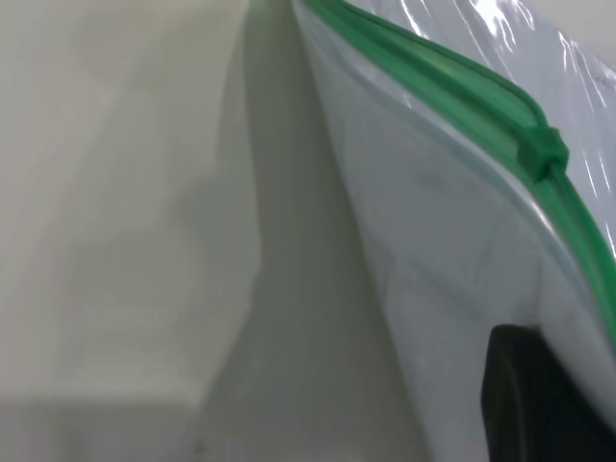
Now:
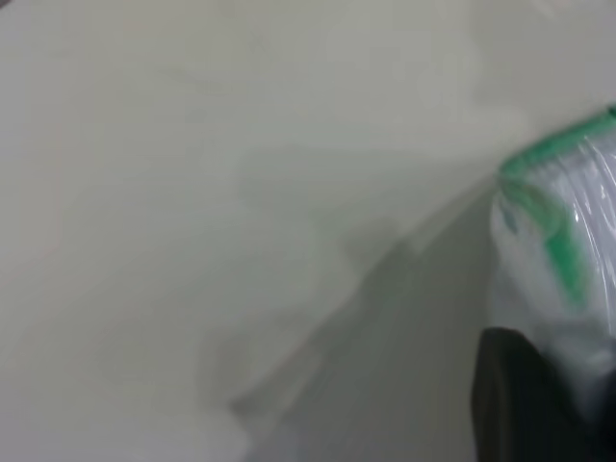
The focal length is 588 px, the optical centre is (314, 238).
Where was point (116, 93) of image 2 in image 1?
out of view
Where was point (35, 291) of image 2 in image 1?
out of view
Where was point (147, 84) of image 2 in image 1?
out of view
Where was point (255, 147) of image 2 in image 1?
out of view
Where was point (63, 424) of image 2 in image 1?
out of view
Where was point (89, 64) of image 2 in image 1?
out of view
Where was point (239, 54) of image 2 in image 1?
out of view
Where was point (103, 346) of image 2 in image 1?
out of view
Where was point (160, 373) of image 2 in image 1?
out of view
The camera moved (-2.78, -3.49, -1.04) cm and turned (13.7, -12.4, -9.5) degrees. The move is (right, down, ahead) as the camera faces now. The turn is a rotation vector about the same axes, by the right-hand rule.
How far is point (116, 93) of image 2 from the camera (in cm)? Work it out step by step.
In image 1: out of view, so can't triangulate
Depth ≈ 26.7 cm
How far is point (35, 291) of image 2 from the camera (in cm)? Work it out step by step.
In image 1: out of view, so can't triangulate
Depth ≈ 21.9 cm
